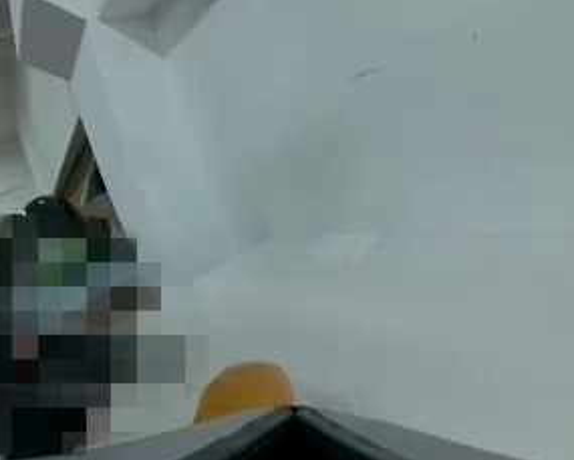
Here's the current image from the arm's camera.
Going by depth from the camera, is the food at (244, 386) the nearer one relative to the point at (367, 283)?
yes

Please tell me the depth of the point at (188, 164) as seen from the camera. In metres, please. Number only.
0.871

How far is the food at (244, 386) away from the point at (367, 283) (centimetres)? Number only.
25.8

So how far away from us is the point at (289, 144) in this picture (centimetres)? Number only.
62.4

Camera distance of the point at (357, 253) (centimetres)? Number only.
51.4

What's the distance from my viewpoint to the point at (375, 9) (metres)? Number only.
0.395

